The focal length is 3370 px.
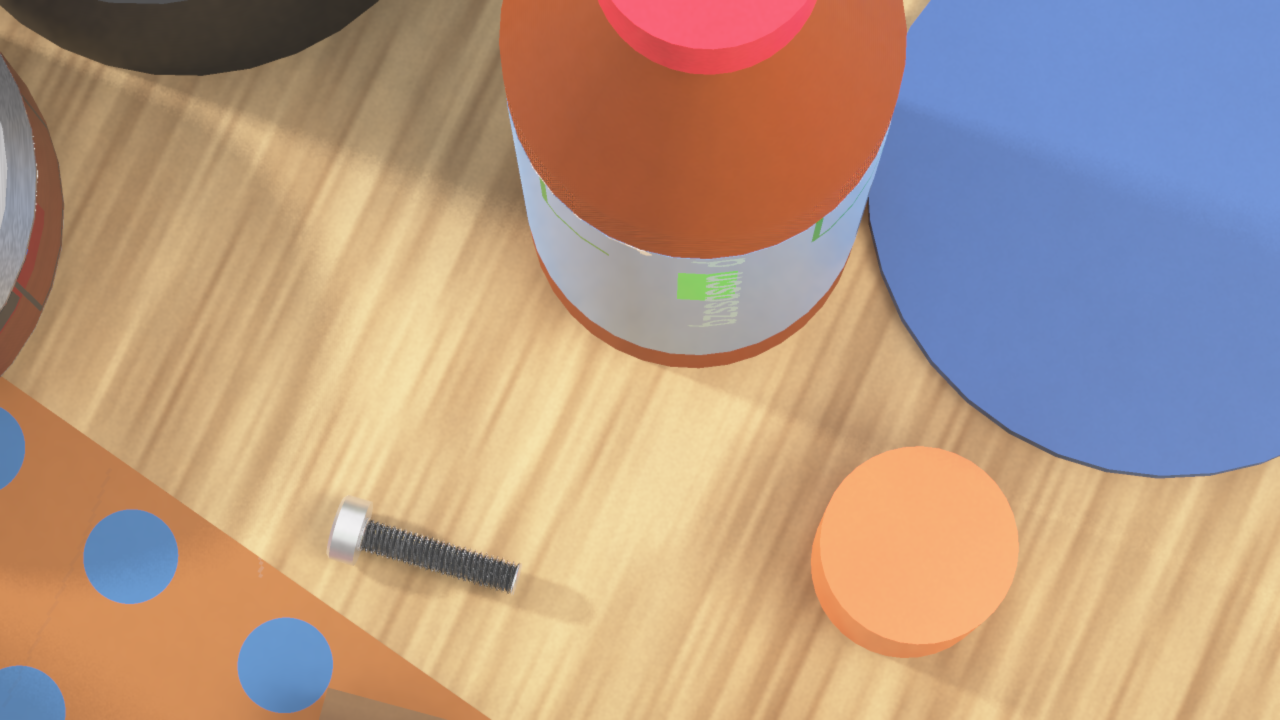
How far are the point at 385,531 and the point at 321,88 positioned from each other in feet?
0.263

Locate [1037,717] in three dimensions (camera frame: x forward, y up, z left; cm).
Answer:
(57.2, -6.1, -6.7)

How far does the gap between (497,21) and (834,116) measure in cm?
14.7

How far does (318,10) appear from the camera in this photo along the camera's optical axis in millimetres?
574

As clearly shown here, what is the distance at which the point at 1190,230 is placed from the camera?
581mm

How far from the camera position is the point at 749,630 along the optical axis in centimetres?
57.4

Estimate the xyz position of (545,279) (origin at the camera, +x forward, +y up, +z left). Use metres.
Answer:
(0.584, 0.014, 0.016)

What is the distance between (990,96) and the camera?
585 millimetres

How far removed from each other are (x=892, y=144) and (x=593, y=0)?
15.1 cm

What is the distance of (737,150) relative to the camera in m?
0.451

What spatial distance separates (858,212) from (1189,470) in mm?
91

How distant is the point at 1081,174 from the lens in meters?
0.583

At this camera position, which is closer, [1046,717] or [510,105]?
[510,105]

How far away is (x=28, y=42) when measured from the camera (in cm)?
59.1

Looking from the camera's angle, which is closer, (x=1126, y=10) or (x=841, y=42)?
(x=841, y=42)

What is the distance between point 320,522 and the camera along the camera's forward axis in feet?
1.895
